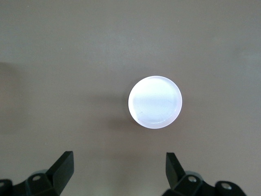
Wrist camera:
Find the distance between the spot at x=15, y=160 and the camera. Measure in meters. 0.598
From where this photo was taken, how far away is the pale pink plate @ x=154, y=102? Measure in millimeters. 561
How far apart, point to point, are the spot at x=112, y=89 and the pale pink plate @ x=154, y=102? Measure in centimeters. 15.8
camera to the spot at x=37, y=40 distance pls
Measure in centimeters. 52.4
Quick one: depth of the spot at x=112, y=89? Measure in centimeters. 55.4
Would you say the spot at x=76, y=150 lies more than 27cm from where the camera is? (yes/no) yes
